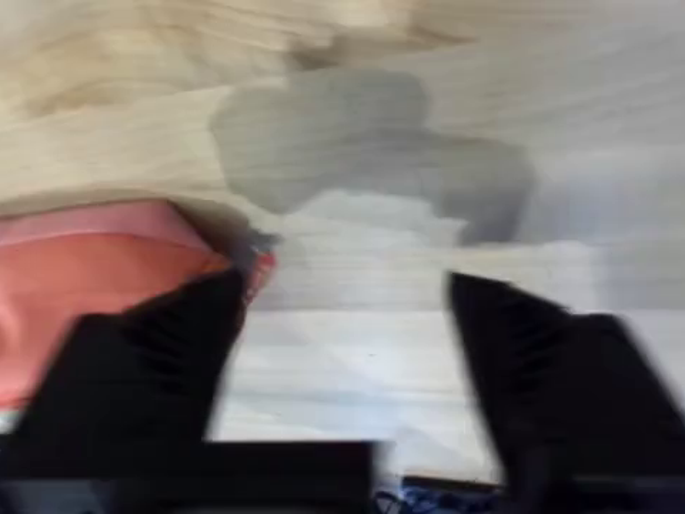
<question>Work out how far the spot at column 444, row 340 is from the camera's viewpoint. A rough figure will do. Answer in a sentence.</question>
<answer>From where the picture was taken, the spot at column 444, row 340 is about 28 cm away.</answer>
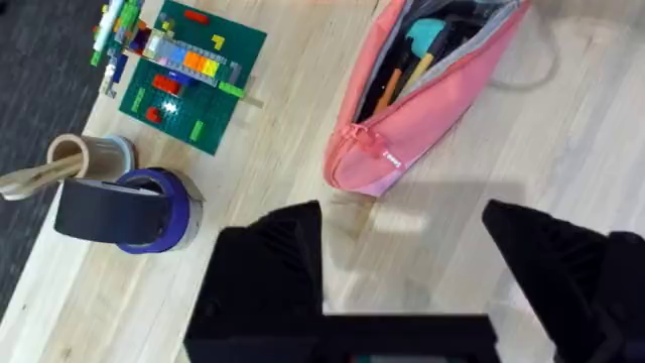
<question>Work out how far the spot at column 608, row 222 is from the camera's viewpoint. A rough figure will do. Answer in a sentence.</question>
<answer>From where the picture was taken, the spot at column 608, row 222 is about 33 cm away.</answer>
